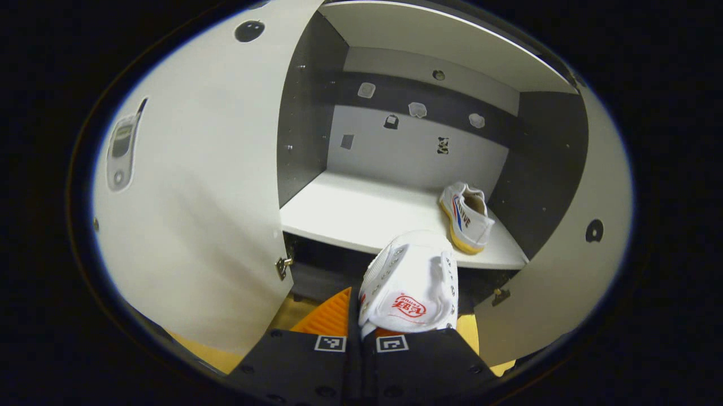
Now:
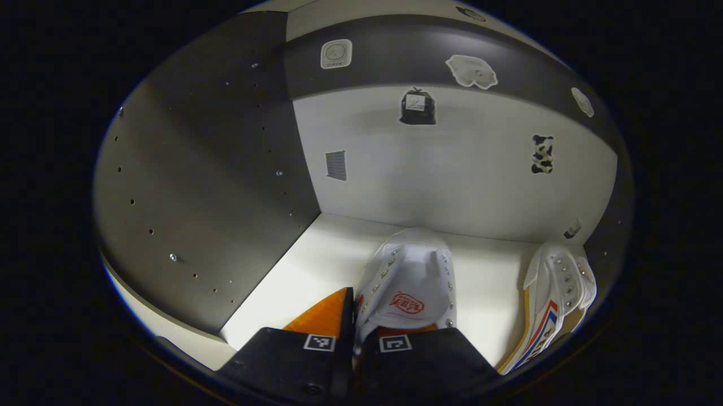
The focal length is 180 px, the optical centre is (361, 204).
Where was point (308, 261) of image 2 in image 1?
[323, 187]
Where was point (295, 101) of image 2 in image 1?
[336, 105]
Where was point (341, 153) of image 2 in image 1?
[352, 136]
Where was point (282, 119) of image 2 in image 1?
[331, 113]
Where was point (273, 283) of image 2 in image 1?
[304, 195]
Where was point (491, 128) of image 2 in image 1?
[418, 132]
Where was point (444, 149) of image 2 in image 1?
[397, 139]
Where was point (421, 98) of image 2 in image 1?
[394, 118]
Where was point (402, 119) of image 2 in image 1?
[384, 125]
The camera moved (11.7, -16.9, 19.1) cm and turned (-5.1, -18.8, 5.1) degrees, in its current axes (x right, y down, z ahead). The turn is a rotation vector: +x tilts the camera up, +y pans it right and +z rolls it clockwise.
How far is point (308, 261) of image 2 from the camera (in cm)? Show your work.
Match in image 1: (323, 187)
Lens distortion: too large to triangulate
Depth ≈ 22.9 cm
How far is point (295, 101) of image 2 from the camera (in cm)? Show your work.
Match in image 1: (336, 105)
Lens distortion: too large to triangulate
Depth ≈ 16.9 cm
